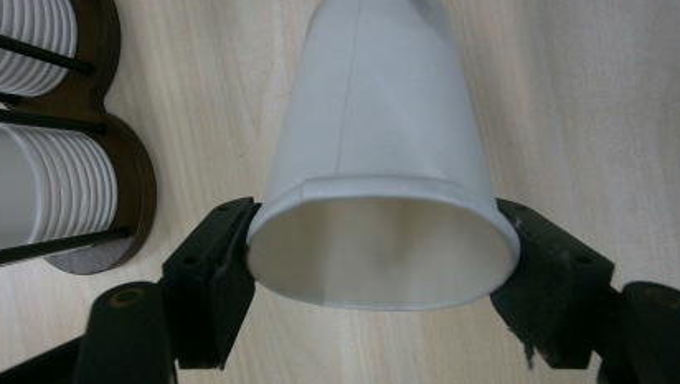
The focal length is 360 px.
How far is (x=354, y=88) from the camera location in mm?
73

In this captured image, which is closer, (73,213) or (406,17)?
(406,17)

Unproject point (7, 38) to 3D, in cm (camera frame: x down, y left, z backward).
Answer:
(-7.4, 16.1, -17.3)

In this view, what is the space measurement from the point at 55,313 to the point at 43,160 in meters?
0.14

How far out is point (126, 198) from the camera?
21.4 centimetres

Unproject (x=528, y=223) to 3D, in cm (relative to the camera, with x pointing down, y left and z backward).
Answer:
(0.6, -3.8, -7.3)

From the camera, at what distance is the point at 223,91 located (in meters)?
0.21

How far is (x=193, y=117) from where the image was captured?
0.21m

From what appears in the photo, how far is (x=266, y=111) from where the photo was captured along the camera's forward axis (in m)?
0.20

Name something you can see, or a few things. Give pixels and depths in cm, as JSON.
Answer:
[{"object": "paper cup", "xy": [385, 145], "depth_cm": 6.3}]

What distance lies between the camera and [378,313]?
19.2 cm

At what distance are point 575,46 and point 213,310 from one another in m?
0.18

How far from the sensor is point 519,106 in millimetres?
170

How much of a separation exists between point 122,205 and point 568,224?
9.58 inches

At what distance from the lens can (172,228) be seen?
0.22 m

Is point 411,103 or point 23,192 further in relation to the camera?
point 23,192

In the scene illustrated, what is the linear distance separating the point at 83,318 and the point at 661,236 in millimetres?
339

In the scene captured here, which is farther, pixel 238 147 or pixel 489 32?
pixel 238 147
